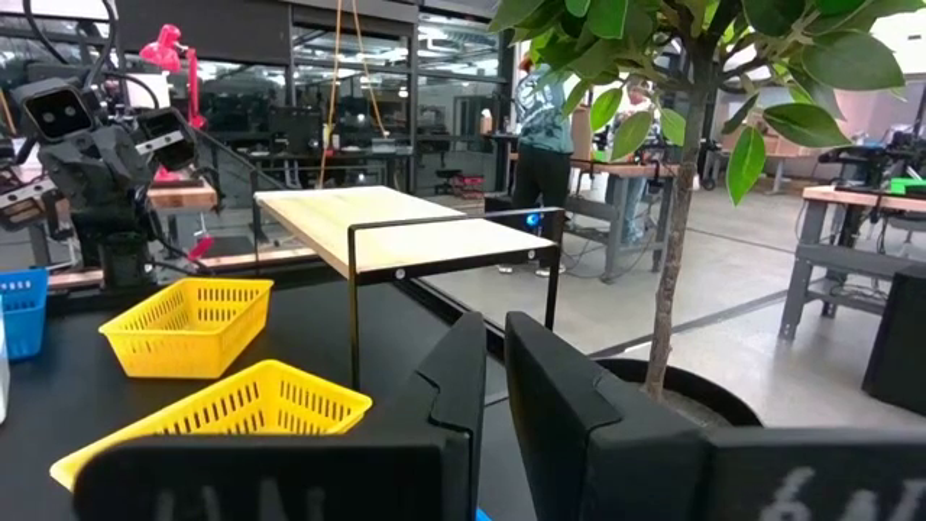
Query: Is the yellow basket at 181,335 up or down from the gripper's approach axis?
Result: down
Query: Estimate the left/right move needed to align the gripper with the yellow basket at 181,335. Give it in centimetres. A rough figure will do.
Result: left 27cm
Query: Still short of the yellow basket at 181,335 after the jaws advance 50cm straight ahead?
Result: no
